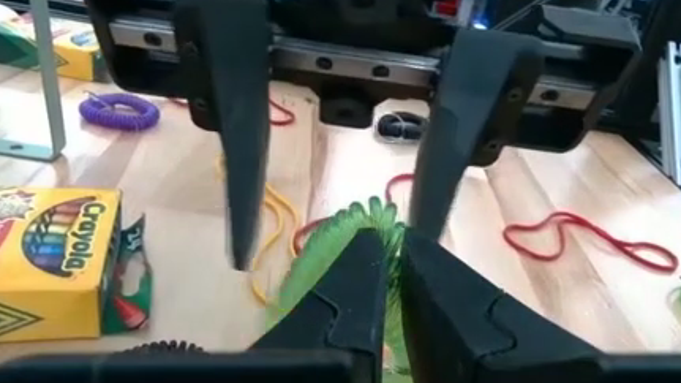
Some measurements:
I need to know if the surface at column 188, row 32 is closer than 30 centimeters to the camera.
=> yes
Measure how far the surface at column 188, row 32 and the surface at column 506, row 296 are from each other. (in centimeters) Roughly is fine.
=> 12 centimeters
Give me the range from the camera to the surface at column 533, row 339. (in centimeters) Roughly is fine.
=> 6 centimeters
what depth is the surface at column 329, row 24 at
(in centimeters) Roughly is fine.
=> 17 centimeters
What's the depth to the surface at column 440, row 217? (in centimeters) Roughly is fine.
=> 14 centimeters
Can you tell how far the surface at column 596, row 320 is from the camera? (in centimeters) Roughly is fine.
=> 28 centimeters
